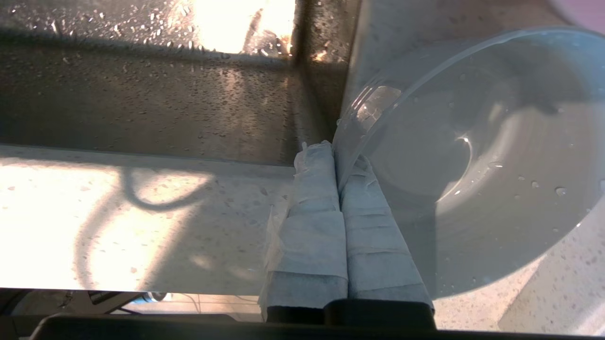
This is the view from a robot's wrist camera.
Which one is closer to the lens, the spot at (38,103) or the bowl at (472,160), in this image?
The bowl at (472,160).

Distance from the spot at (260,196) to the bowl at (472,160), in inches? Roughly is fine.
Approximately 5 inches.

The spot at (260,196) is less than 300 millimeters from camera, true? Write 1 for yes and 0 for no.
1

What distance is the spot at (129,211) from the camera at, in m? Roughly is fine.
Approximately 0.18 meters.

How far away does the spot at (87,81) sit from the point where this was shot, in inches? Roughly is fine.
Approximately 10 inches.

